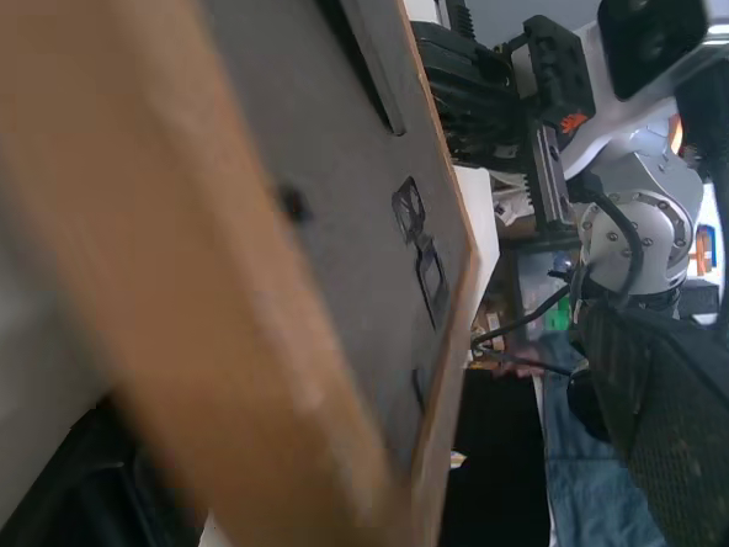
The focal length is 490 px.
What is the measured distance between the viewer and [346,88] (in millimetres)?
88

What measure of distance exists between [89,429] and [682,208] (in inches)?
10.30

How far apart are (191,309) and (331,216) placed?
2.5 cm

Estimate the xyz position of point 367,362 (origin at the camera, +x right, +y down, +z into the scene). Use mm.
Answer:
(0, 13, 72)

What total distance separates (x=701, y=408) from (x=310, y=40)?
7.9 cm

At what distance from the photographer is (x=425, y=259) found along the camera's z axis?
0.374 feet

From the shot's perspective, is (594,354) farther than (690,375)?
Yes

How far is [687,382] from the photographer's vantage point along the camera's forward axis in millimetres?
65

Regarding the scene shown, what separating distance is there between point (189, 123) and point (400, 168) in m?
0.065

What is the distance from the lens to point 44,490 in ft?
0.192

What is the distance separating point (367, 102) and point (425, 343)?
5.0cm

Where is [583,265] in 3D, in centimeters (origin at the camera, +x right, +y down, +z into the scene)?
(12.4, -0.5, 27.2)

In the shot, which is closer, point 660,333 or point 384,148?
point 660,333

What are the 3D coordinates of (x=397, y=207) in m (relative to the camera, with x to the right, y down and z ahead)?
(0.007, -0.014, 0.103)

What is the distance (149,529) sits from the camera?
6.4 cm

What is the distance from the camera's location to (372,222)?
0.088 meters

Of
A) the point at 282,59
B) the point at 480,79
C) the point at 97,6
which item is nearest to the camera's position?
the point at 97,6

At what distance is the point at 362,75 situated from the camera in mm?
97

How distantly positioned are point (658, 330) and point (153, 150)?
75mm

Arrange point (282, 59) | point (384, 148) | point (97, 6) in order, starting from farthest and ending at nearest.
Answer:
1. point (384, 148)
2. point (282, 59)
3. point (97, 6)

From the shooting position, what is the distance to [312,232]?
0.068 metres

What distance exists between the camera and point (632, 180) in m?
0.240

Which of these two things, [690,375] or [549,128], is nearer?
[690,375]
